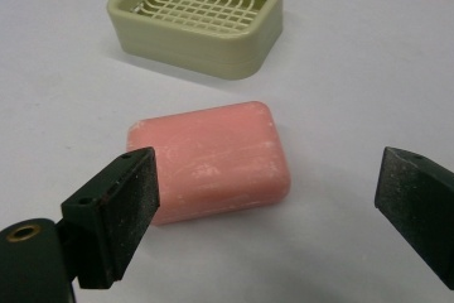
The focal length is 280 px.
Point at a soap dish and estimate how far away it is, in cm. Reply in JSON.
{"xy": [197, 38], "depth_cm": 18.1}
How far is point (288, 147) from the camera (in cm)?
16.4
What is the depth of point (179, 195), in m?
0.125
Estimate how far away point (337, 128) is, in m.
0.170
